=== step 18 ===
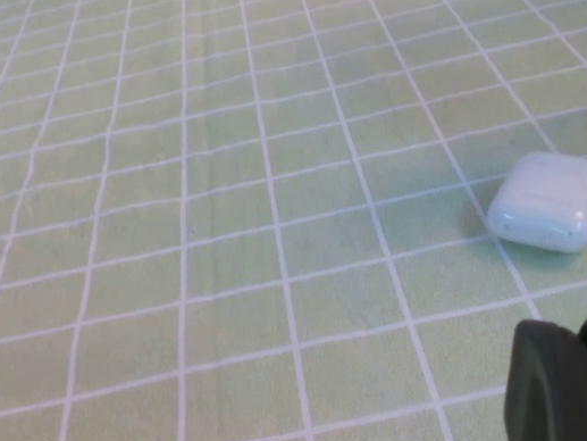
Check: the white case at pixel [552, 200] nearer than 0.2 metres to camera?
Nope.
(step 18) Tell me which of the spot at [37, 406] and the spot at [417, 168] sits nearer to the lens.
The spot at [37, 406].
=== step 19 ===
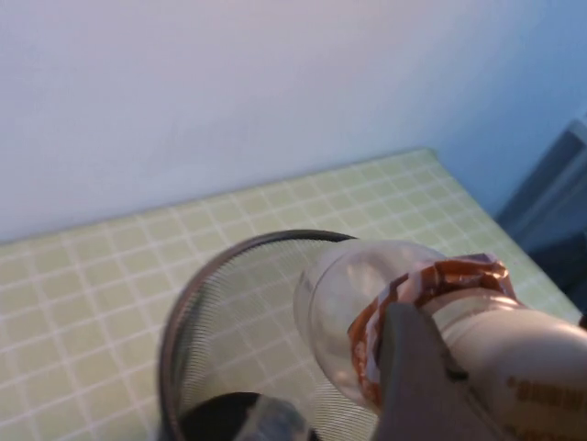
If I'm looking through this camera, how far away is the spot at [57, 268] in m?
0.672 metres.
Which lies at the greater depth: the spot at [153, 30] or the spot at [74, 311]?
The spot at [74, 311].
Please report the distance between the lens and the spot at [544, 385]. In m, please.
0.105 metres.
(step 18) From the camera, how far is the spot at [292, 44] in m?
0.483 metres.
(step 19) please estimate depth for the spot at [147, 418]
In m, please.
0.577 metres.
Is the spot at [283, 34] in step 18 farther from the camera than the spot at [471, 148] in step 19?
Nope.
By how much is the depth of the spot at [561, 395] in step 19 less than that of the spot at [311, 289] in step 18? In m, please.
0.200 metres.
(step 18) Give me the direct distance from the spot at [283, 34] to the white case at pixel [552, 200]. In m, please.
0.272 metres.
